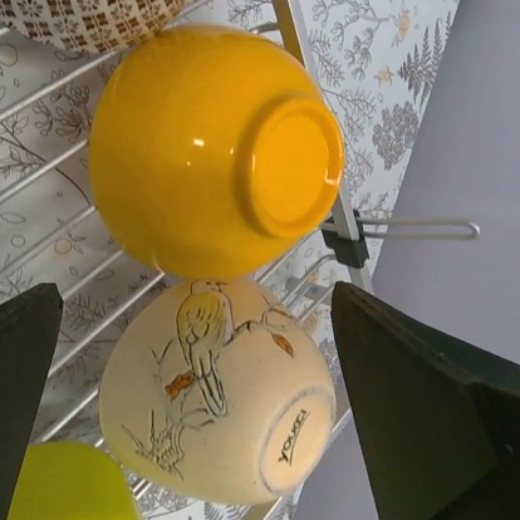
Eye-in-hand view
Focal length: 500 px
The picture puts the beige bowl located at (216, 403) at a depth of 19.3 cm.
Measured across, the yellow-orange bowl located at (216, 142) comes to 9.7 cm.
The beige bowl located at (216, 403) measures 10.2 cm across.
